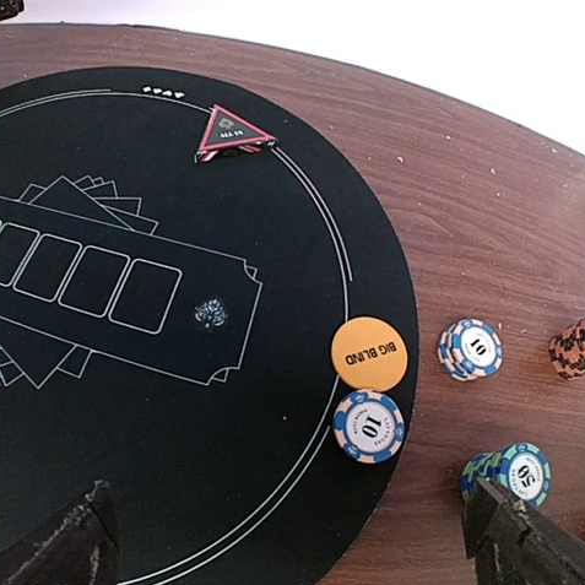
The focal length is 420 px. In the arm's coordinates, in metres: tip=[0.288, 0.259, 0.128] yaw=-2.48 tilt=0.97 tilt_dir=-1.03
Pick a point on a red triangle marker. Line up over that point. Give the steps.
Red triangle marker: pixel (229, 134)
Going straight down, the gripper lands at: (257, 517)
Gap right in the picture ≈ -0.031 m
Gap up in the picture ≈ 0.268 m
Picture right, in the arm's axes = (cos(yaw), sin(yaw)) = (cos(-2.48), sin(-2.48)) = (-0.789, -0.614)
Picture up, in the arm's axes = (-sin(yaw), cos(yaw)) = (0.614, -0.789)
Move = gap right × picture right + gap up × picture up = -0.031 × (-0.789, -0.614) + 0.268 × (0.614, -0.789) = (0.189, -0.192) m
Target = tip + move = (0.288, 0.259) + (0.189, -0.192) = (0.477, 0.067) m
Length of the move = √(0.189² + (-0.192)²) = 0.269 m
Already lined up (within 0.02 m)? 0.269 ≥ 0.02, so no
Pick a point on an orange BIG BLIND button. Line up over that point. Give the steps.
Orange BIG BLIND button: pixel (369, 350)
Going straight down, the gripper lands at: (257, 517)
Gap right in the picture ≈ 0.066 m
Gap up in the picture ≈ 0.096 m
Picture right, in the arm's axes = (cos(yaw), sin(yaw)) = (cos(-2.48), sin(-2.48)) = (-0.789, -0.614)
Picture up, in the arm's axes = (-sin(yaw), cos(yaw)) = (0.614, -0.789)
Move = gap right × picture right + gap up × picture up = 0.066 × (-0.789, -0.614) + 0.096 × (0.614, -0.789) = (0.007, -0.116) m
Target = tip + move = (0.288, 0.259) + (0.007, -0.116) = (0.295, 0.143) m
Length of the move = √(0.007² + (-0.116)²) = 0.116 m
Already lined up (within 0.02 m)? 0.116 ≥ 0.02, so no
